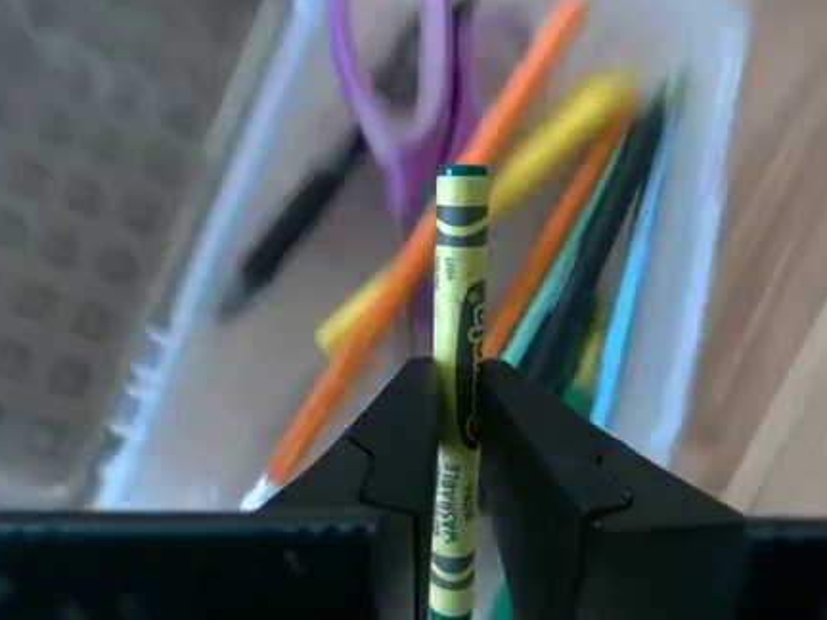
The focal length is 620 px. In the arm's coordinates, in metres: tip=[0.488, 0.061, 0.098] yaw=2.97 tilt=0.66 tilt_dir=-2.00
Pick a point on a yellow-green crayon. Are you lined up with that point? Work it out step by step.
Yellow-green crayon: pixel (460, 349)
Where the gripper would land if it went straight down: (392, 424)
Gap right in the picture ≈ -0.005 m, after correcting for the viewing angle (in raw pixels, the point is right of the landing spot)
Gap up in the picture ≈ 0.005 m
Picture right, in the arm's axes = (cos(yaw), sin(yaw)) = (cos(2.97), sin(2.97)) = (-0.985, 0.171)
Picture up, in the arm's axes = (-sin(yaw), cos(yaw)) = (-0.171, -0.985)
Move = gap right × picture right + gap up × picture up = -0.005 × (-0.985, 0.171) + 0.005 × (-0.171, -0.985) = (0.004, -0.006) m
Target = tip + move = (0.488, 0.061) + (0.004, -0.006) = (0.492, 0.055) m
Distance to move = √(0.004² + (-0.006)²) = 0.007 m
Lined up (within 0.02 m)? 0.007 < 0.02, so yes
